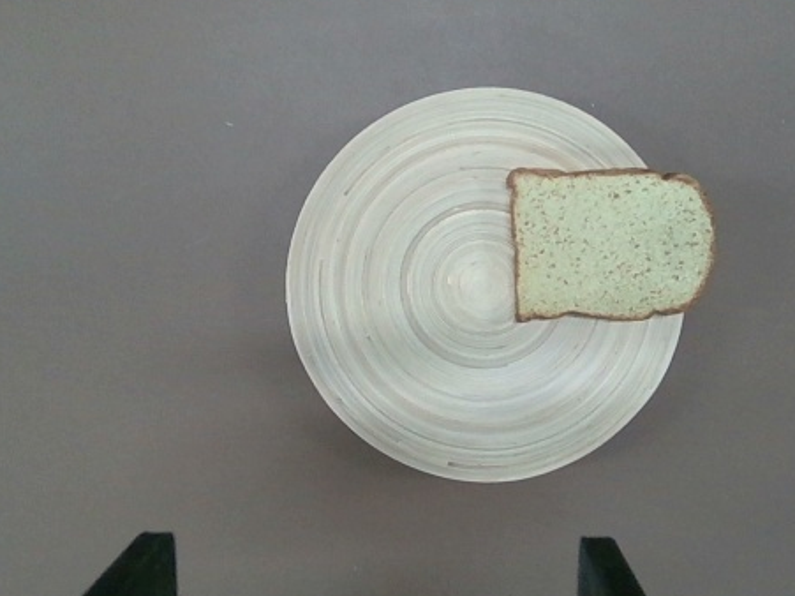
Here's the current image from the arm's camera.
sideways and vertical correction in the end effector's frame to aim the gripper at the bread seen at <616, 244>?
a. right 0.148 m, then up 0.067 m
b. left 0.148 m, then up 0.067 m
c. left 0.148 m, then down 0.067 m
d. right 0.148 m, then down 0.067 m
a. right 0.148 m, then up 0.067 m
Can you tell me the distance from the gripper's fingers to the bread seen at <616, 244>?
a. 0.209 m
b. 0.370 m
b. 0.370 m
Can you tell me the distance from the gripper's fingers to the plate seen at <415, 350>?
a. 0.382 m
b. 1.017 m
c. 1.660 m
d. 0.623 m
a. 0.382 m
